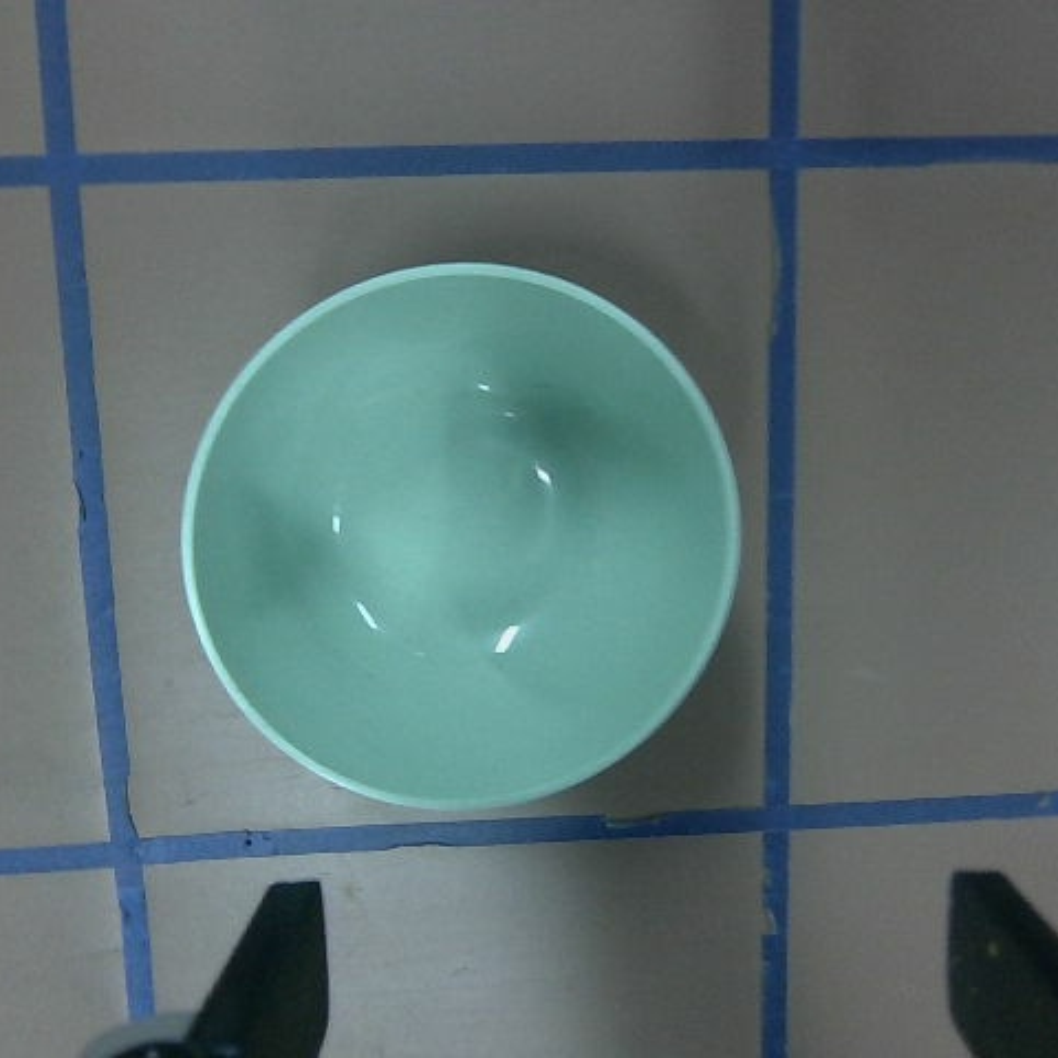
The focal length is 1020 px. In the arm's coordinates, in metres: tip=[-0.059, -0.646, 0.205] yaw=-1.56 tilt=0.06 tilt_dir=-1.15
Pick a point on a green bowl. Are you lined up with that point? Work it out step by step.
Green bowl: pixel (463, 512)
Where the gripper would land: (565, 663)
Gap right in the image ≈ -0.031 m
Gap up in the image ≈ 0.048 m
Image right, in the arm's axes = (cos(yaw), sin(yaw)) = (cos(-1.56), sin(-1.56)) = (0.011, -1.000)
Image up, in the arm's axes = (-sin(yaw), cos(yaw)) = (1.000, 0.011)
Move = gap right × image right + gap up × image up = -0.031 × (0.011, -1.000) + 0.048 × (1.000, 0.011) = (0.048, 0.032) m
Target = tip + move = (-0.059, -0.646) + (0.048, 0.032) = (-0.011, -0.614) m
Length of the move = √(0.048² + 0.032²) = 0.058 m
Lined up (within 0.02 m)? 0.058 ≥ 0.02, so no
